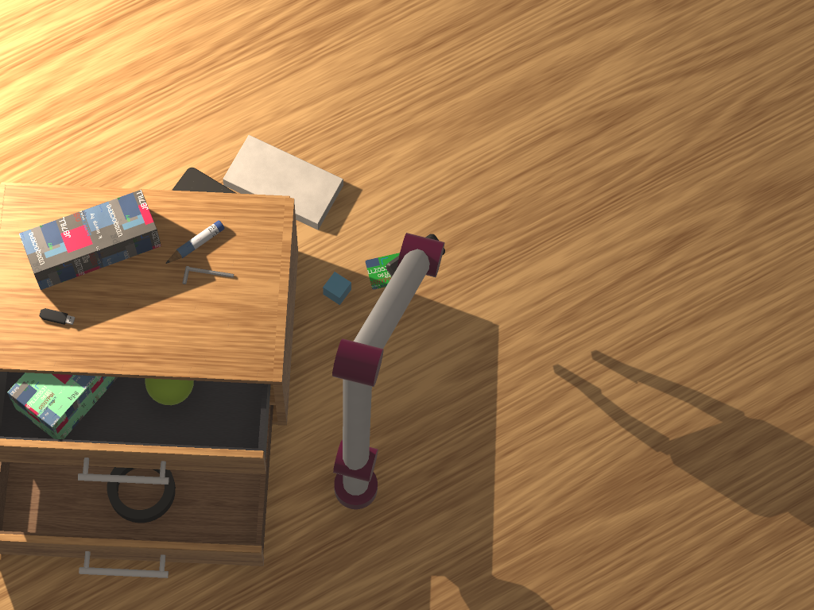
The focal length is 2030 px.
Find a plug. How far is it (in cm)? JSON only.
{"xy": [56, 316], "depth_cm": 309.4}
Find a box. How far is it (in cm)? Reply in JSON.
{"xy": [91, 239], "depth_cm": 307.5}
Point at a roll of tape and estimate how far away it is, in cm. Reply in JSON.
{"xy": [145, 513], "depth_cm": 318.6}
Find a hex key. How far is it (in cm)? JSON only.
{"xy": [203, 271], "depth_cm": 312.9}
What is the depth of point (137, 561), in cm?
320.1
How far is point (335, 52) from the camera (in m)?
3.524
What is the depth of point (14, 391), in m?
3.077
